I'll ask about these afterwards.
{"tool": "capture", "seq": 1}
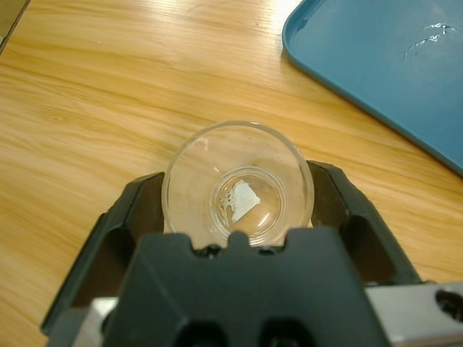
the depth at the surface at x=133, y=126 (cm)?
21.0 centimeters

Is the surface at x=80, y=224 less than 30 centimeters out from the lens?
yes

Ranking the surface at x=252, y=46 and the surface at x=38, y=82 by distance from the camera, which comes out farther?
the surface at x=38, y=82

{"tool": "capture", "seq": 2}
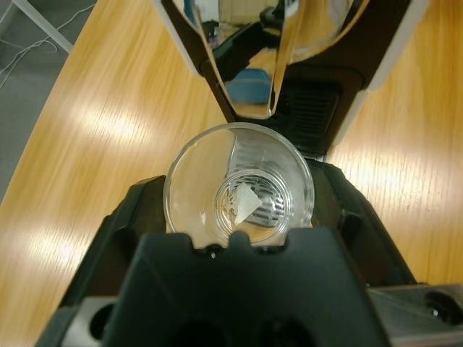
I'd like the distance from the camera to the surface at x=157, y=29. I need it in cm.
30.8 centimeters

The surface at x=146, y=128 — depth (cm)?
27.1 centimeters

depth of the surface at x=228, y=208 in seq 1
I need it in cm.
17.7 centimeters

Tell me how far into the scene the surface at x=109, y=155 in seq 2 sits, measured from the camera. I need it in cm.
27.4 centimeters

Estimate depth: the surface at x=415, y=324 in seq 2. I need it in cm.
4.3 centimeters

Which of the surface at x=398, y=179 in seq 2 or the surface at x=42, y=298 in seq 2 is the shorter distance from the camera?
the surface at x=398, y=179 in seq 2

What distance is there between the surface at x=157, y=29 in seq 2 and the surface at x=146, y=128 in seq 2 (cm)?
15.8 centimeters

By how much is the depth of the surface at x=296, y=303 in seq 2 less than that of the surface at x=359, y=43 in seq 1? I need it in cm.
14.5 centimeters

